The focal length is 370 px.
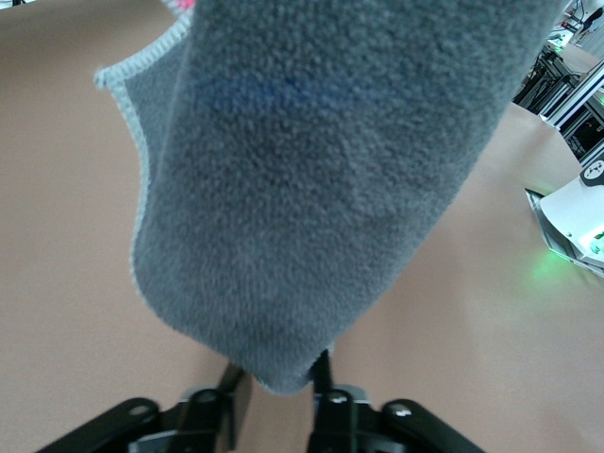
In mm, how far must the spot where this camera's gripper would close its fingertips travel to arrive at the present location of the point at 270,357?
52

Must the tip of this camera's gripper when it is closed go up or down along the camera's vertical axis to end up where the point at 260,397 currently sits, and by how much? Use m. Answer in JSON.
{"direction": "down", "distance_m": 0.074}

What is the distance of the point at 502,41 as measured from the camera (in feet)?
0.234

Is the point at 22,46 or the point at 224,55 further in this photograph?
the point at 22,46

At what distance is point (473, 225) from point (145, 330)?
53.4cm

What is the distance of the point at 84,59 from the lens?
51.9 centimetres

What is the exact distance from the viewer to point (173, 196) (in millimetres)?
96

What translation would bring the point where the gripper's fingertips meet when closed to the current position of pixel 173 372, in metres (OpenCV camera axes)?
(-0.094, 0.050, 0.125)

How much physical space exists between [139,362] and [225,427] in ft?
0.665

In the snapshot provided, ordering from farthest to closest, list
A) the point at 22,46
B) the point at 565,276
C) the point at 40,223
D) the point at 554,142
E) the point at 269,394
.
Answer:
the point at 554,142, the point at 565,276, the point at 22,46, the point at 40,223, the point at 269,394

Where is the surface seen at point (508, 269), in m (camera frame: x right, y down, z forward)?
(0.317, 0.061, 0.567)

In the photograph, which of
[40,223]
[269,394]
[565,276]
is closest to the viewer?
[269,394]

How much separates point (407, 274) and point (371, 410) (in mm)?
369

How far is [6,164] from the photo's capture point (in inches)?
14.07

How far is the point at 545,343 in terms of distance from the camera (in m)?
0.479

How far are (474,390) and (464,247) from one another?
0.238 meters

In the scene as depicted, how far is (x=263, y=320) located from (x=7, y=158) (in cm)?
39.3

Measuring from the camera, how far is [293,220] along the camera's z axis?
0.096 metres

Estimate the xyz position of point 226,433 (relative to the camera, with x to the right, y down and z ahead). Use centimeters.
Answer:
(-2.6, 6.6, 11.8)

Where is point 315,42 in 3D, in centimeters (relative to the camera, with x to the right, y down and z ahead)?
(0.2, -3.8, 7.5)

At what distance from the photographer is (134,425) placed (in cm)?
10.2

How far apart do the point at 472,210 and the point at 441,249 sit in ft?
0.552

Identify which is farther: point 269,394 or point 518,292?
point 518,292

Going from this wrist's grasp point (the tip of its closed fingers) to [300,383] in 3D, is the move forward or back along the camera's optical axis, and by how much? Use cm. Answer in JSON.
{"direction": "back", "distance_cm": 3.8}

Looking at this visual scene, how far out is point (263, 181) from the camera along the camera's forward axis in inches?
3.60

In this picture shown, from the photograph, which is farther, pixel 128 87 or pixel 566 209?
pixel 566 209

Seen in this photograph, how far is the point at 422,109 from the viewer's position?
0.080 m
